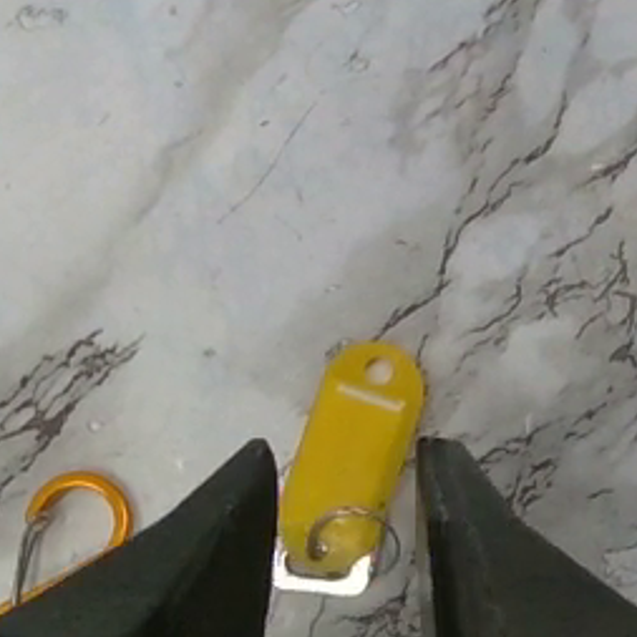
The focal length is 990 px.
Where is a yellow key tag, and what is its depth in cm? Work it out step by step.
Location: (371, 394)
Edge pixels: (316, 589), (380, 343)
Size in pixels = sqrt((380 - 316)^2 + (589 - 343)^2) = 254 px
Physical size ≈ 5.3 cm
Depth = focal length * physical size / size in pixels = 990 * 5.3 / 254 = 20.7 cm
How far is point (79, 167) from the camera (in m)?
0.226
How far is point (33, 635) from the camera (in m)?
0.075
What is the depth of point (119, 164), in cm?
22.5
